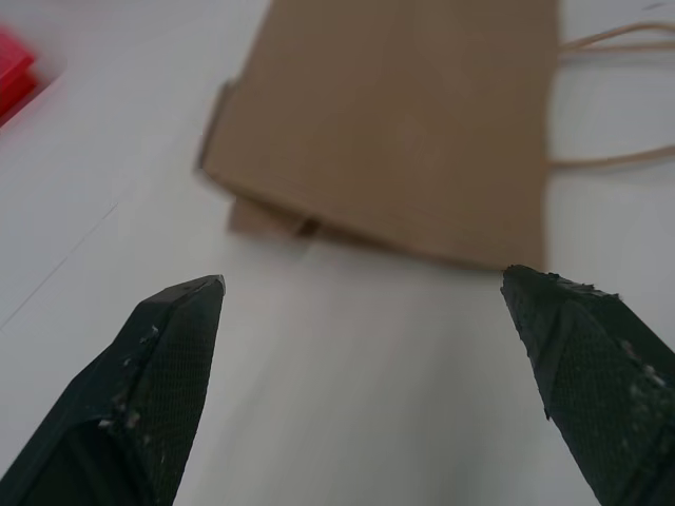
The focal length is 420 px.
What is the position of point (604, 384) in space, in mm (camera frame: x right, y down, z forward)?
(42, 21, 66)

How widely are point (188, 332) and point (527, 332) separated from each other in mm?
69

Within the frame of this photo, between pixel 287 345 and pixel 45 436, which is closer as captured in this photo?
pixel 45 436

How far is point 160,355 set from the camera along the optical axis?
0.213 feet

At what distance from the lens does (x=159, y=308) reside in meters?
0.07

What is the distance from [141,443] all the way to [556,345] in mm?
73

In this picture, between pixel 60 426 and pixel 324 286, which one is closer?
pixel 60 426

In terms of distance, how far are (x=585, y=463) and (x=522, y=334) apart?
0.03m

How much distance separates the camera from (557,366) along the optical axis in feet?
0.25

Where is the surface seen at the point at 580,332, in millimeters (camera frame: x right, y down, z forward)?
(41, 14, 70)

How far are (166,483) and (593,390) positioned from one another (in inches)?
2.85

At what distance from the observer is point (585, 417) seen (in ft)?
0.23

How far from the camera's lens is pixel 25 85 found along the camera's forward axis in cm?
32.5

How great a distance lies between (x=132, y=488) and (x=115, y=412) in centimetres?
1.4

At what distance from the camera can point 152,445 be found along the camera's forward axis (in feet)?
0.21

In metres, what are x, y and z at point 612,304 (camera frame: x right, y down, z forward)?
(0.046, 0.009, 0.070)

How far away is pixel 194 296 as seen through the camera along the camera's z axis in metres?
0.08

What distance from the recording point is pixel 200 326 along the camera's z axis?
0.09m

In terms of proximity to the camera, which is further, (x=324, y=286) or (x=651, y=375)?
(x=324, y=286)

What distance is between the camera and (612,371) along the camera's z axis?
0.06 meters

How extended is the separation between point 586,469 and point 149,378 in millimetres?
74
